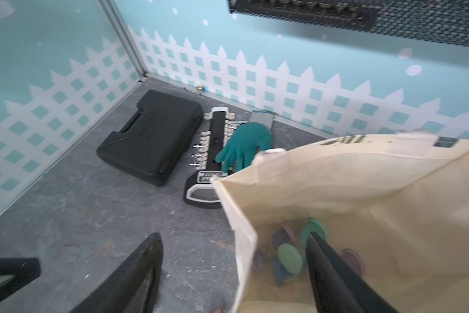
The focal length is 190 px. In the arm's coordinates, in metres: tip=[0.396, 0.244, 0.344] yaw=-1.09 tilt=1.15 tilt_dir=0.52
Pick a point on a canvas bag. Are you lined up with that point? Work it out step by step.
Canvas bag: pixel (408, 200)
Spot straight below the gripper: (248, 290)
Offset right in the image ≈ 0.245 m
Offset up in the image ≈ 0.097 m
Image right, in the arm's axes = (cos(yaw), sin(yaw)) = (cos(-1.09), sin(-1.09)) = (0.462, -0.887)
Image up, in the arm's axes = (-sin(yaw), cos(yaw)) = (0.887, 0.462)
Move = offset right * image right + offset up * image up = 0.245 * (0.462, -0.887) + 0.097 * (0.887, 0.462) = (0.199, -0.173) m
Goal = tip + move = (0.396, 0.244) + (0.199, -0.173) = (0.595, 0.071) m
Distance to move = sqrt(0.199^2 + (-0.173)^2) = 0.264 m
Lined up (within 0.02 m)? 0.264 >= 0.02, so no
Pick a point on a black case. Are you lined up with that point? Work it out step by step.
Black case: pixel (145, 148)
Spot straight below the gripper: (248, 290)
Offset right in the image ≈ -0.240 m
Offset up in the image ≈ 0.253 m
Image right, in the arm's axes = (cos(yaw), sin(yaw)) = (cos(-1.09), sin(-1.09)) = (0.462, -0.887)
Image up, in the arm's axes = (-sin(yaw), cos(yaw)) = (0.887, 0.462)
Move = offset right * image right + offset up * image up = -0.240 * (0.462, -0.887) + 0.253 * (0.887, 0.462) = (0.114, 0.330) m
Goal = tip + move = (0.396, 0.244) + (0.114, 0.330) = (0.510, 0.574) m
Distance to move = sqrt(0.114^2 + 0.330^2) = 0.349 m
Lined up (within 0.02 m)? 0.349 >= 0.02, so no
